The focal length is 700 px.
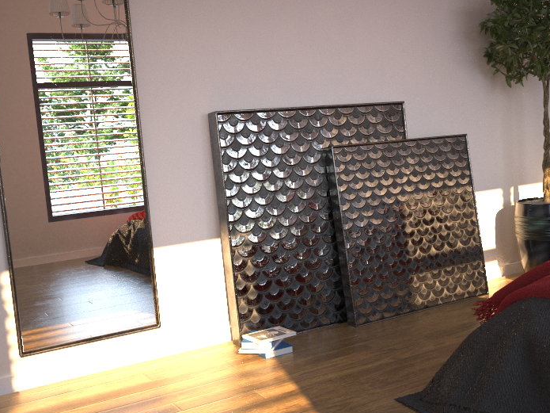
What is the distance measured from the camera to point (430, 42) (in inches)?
174

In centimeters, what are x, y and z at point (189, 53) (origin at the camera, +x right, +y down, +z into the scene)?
(-44, -79, 366)

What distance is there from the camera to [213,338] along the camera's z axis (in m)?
3.79

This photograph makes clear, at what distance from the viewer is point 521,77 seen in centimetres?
448

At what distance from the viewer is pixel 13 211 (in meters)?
3.28

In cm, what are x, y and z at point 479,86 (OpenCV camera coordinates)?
(136, -80, 463)

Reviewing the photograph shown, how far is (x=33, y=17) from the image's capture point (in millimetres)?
3278

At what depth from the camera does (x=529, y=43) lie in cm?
410

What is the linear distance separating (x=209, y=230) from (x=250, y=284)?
362mm

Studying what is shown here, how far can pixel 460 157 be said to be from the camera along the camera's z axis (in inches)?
171

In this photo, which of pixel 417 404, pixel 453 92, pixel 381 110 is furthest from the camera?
pixel 453 92

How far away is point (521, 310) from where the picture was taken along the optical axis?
8.39 ft

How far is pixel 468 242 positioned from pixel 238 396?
1988 mm

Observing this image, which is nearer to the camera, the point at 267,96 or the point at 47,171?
the point at 47,171

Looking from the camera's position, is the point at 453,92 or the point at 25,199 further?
the point at 453,92

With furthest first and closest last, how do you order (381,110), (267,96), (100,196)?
(381,110), (267,96), (100,196)

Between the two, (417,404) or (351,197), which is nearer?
(417,404)

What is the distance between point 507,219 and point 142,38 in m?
2.78

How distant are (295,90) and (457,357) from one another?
1.87 meters

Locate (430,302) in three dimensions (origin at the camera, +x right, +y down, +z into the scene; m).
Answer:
(0.93, 0.57, 4.16)

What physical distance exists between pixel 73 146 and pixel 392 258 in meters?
1.86

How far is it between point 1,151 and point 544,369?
97.3 inches

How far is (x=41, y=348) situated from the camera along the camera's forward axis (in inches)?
133
